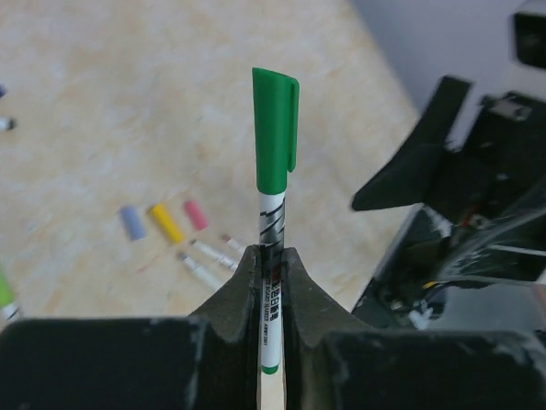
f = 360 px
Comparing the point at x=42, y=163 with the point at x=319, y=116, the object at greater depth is the point at x=319, y=116.
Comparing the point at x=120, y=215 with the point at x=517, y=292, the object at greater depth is the point at x=517, y=292.
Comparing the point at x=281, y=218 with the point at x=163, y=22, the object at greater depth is the point at x=163, y=22.
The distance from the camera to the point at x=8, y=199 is 28 cm.
